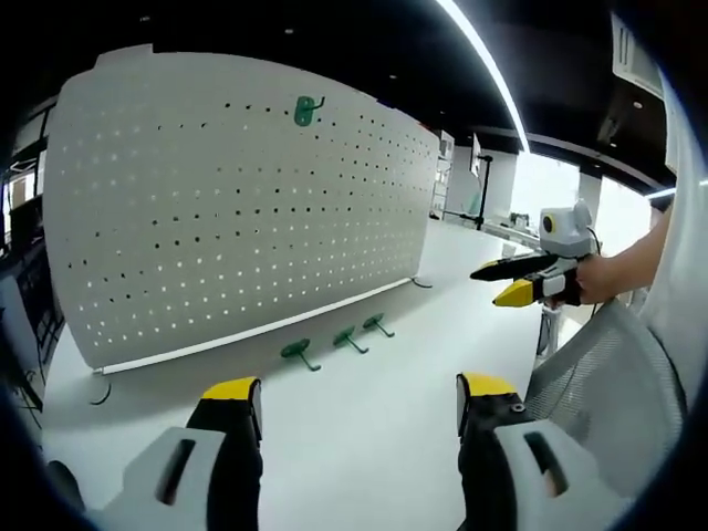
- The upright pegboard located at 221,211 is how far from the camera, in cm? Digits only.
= 23
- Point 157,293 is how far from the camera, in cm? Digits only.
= 20
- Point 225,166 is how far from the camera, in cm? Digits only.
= 21
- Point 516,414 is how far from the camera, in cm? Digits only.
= 6
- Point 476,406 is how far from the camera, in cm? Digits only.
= 7
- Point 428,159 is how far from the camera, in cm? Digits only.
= 48
